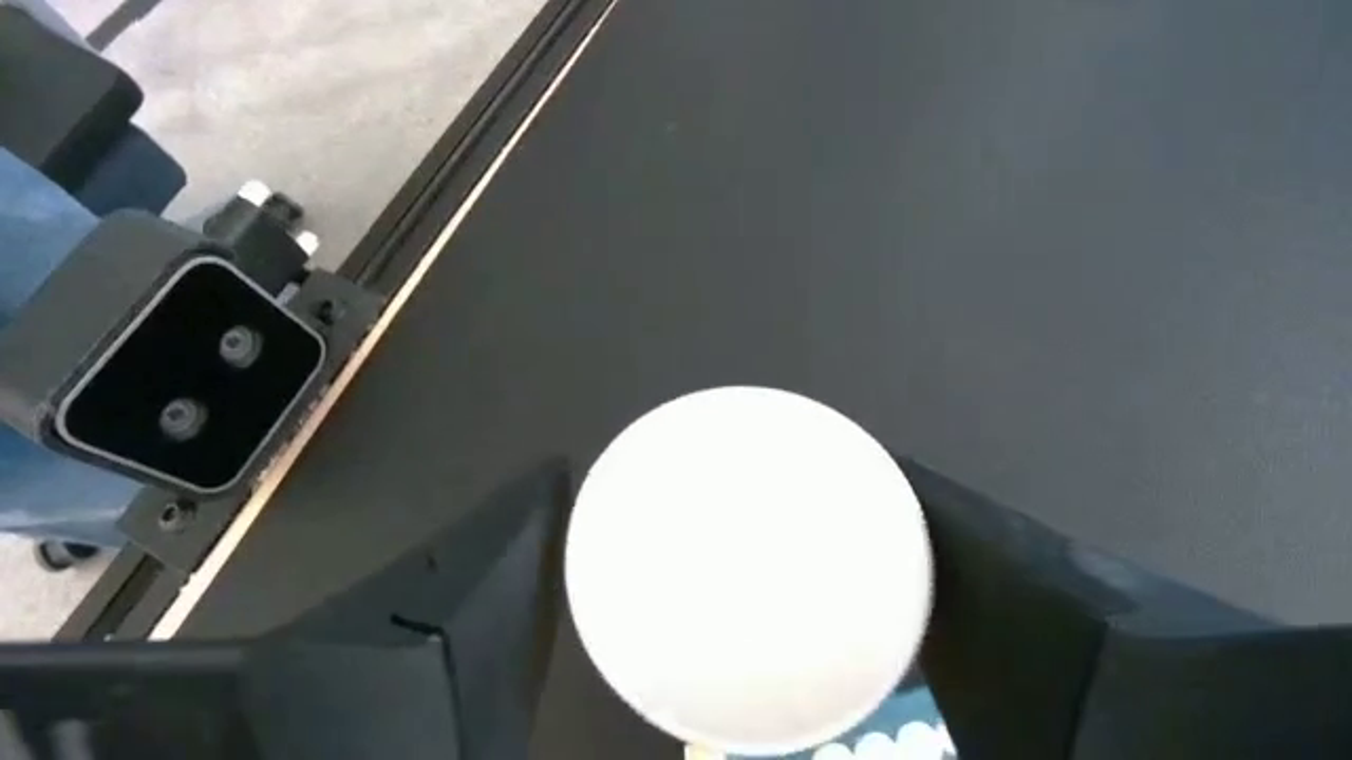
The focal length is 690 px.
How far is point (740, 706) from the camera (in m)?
0.077
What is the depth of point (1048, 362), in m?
0.160
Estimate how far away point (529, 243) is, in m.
0.186
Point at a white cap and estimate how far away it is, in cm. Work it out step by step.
Pixel: (748, 573)
Endpoints: (565, 571), (930, 571)
Size in pixels = 930 - 565 = 365 px
Actual size ≈ 4.4 cm
Distance from the camera = focal length × actual size / size in pixels = 690 × 4.4 / 365 = 8.3 cm
